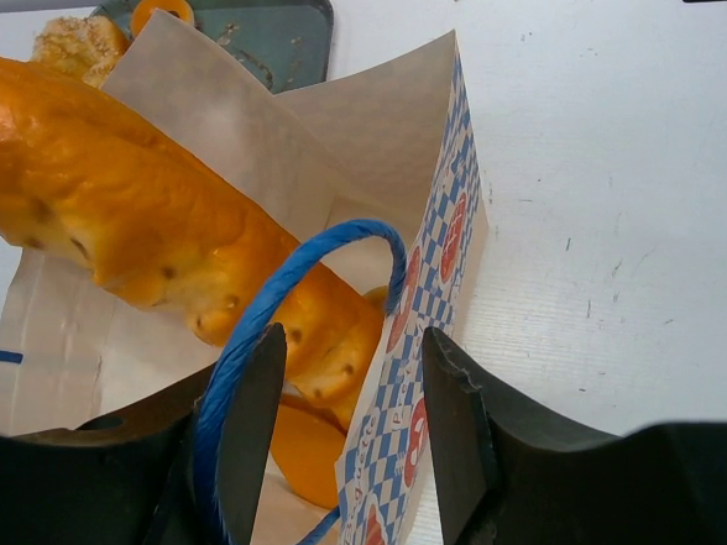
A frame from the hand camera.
The depth of the spot at (x=381, y=539) is 23.7 cm.
The depth of the spot at (x=37, y=341) is 22.8 cm.
The depth of the spot at (x=565, y=103) is 45.3 cm.
The depth of the spot at (x=564, y=26) is 46.8 cm.
The depth of the spot at (x=150, y=230) is 20.1 cm.
The depth of the spot at (x=111, y=308) is 26.4 cm.
Between the spot at (x=181, y=181) and the spot at (x=565, y=103), the distance is 38.4 cm.
The Euclidean distance from the spot at (x=564, y=26) to the spot at (x=381, y=539) measures 47.6 cm.
